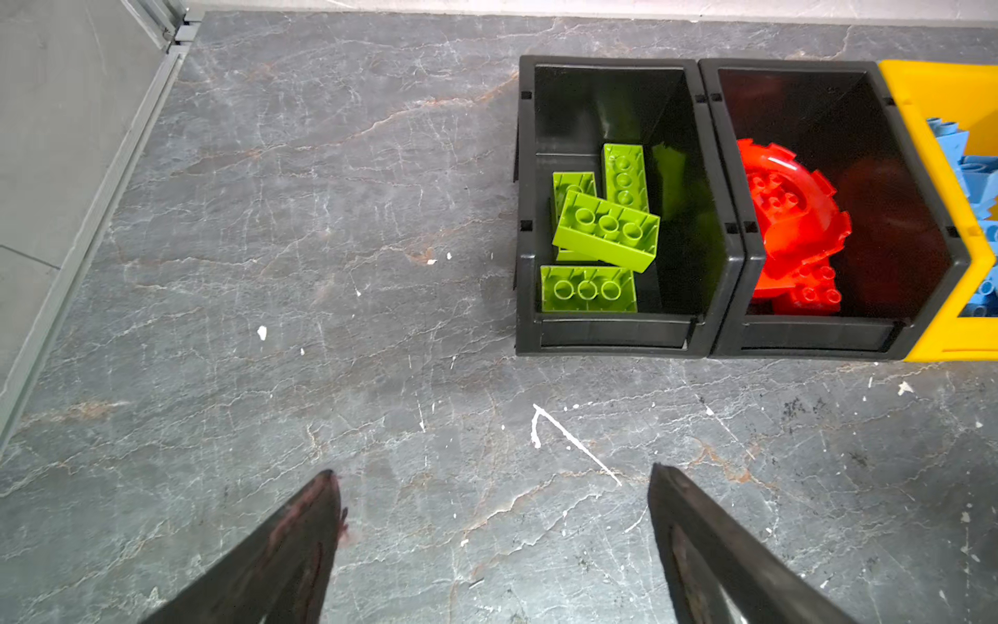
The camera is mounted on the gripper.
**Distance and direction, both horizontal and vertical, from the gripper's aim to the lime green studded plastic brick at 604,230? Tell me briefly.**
Go 71 mm to the right and 21 mm up.

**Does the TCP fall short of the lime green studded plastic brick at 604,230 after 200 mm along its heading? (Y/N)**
N

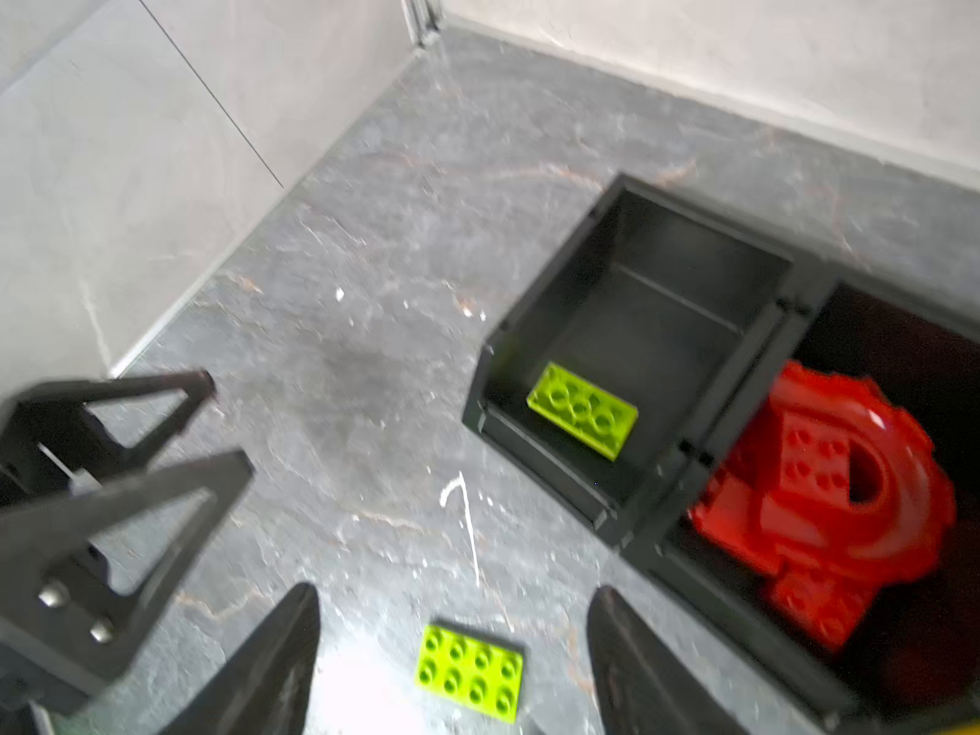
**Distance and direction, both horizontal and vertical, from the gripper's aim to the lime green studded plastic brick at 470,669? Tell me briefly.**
Go 11 mm to the right and 179 mm down.

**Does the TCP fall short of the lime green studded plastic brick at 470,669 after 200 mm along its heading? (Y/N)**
N

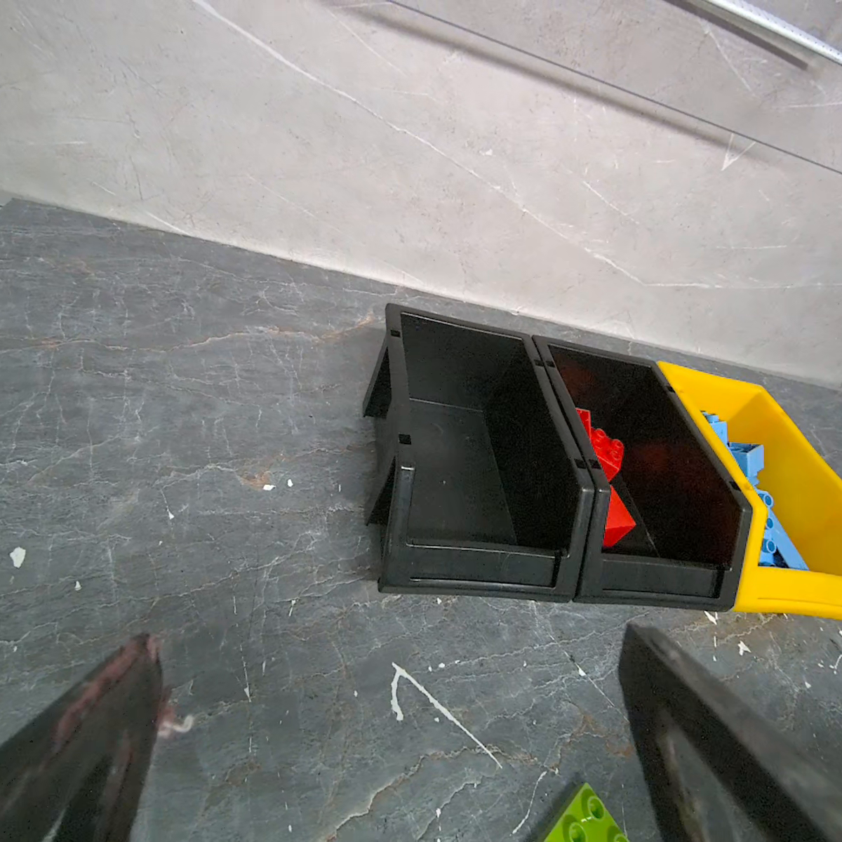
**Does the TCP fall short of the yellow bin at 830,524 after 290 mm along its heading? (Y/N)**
N

